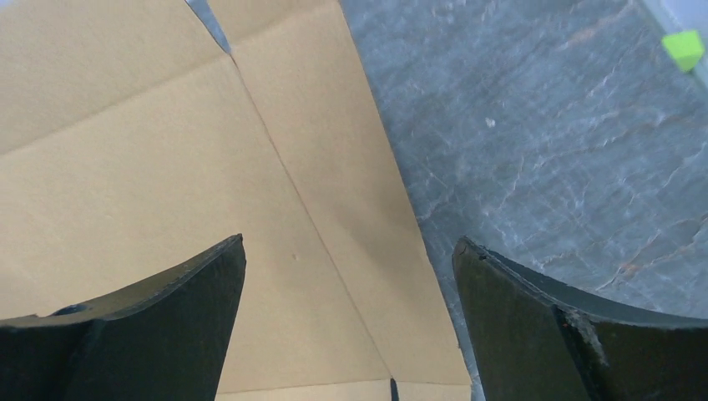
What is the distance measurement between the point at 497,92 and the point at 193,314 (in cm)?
32.5

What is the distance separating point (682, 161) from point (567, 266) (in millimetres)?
116

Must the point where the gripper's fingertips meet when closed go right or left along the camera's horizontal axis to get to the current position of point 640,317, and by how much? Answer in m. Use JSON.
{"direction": "right", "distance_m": 0.060}

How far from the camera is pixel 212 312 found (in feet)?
0.371

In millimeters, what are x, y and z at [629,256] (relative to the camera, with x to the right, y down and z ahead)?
(204, 40, 263)

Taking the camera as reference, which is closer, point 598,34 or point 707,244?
point 707,244

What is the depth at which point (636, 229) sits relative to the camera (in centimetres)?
26.6

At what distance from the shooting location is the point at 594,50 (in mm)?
317

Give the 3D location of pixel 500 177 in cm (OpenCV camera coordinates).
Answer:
(12.8, -2.1, 31.1)

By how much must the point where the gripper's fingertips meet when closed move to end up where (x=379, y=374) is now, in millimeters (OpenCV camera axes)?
(24, 128, 151)

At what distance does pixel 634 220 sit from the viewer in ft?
0.880

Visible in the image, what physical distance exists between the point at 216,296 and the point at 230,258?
0.66 inches

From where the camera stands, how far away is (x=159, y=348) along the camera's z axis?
0.272 ft

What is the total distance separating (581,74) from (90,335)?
1.239ft

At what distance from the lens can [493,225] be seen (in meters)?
0.301

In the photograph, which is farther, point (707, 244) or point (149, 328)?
point (707, 244)

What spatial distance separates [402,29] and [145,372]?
401mm

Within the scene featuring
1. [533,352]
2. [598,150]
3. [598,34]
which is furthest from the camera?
[598,34]

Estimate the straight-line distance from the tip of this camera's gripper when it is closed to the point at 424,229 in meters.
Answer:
0.183

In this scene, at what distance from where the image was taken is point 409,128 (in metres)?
0.355

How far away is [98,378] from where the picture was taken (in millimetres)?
64

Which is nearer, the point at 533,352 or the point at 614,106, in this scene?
the point at 533,352

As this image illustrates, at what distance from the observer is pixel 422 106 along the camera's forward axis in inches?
14.05

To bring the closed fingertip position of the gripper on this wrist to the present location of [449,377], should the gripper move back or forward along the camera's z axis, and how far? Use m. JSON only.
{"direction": "forward", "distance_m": 0.134}

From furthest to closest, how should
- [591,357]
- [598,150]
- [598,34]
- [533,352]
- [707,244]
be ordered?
[598,34]
[598,150]
[707,244]
[533,352]
[591,357]

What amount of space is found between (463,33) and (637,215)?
0.230 metres

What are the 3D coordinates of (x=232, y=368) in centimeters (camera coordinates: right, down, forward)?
(-10.7, 14.8, 32.1)
